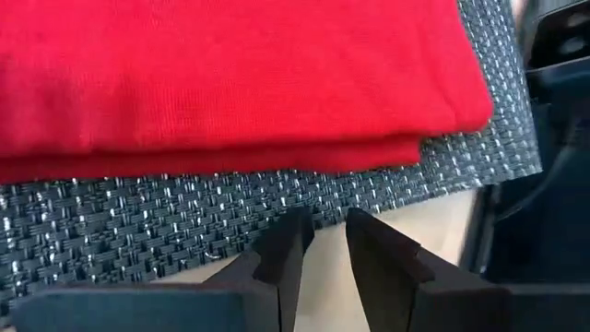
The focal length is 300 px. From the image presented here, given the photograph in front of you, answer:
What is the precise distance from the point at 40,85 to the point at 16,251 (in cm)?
4.4

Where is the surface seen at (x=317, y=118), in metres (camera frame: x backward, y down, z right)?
(-0.103, -0.018, 0.007)

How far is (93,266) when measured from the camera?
0.082 m

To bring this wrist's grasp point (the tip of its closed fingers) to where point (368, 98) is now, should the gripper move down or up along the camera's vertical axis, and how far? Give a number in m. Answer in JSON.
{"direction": "up", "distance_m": 0.046}

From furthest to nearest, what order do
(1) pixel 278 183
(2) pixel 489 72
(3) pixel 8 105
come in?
1. (2) pixel 489 72
2. (1) pixel 278 183
3. (3) pixel 8 105

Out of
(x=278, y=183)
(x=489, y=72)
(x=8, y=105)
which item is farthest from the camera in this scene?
(x=489, y=72)

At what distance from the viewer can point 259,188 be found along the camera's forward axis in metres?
0.104

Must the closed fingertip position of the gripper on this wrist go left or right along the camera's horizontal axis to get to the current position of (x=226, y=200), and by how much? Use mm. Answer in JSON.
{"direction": "left", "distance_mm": 34}

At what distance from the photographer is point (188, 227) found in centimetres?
9.3

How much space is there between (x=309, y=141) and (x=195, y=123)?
0.038m

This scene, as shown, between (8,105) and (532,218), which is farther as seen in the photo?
(532,218)

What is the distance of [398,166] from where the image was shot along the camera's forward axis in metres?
0.129

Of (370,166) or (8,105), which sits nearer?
(8,105)

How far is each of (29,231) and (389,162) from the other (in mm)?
117

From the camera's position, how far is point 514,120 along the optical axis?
158mm

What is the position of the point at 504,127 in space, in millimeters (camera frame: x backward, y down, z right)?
(-155, -22, 109)

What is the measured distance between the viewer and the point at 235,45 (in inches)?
3.86

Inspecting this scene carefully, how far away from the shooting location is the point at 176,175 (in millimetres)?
94

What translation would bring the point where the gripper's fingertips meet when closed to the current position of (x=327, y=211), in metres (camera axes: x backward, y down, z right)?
(-0.004, -0.003, 0.001)

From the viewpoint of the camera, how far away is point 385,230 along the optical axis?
85mm

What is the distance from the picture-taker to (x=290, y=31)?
0.106m

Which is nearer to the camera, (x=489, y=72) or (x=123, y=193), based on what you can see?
(x=123, y=193)

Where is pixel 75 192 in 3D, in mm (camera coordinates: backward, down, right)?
(-83, 6, -63)

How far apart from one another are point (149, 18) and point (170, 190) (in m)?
0.053

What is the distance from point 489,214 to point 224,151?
0.147 m

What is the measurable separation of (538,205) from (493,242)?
0.034 metres

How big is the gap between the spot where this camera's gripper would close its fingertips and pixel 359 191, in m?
0.021
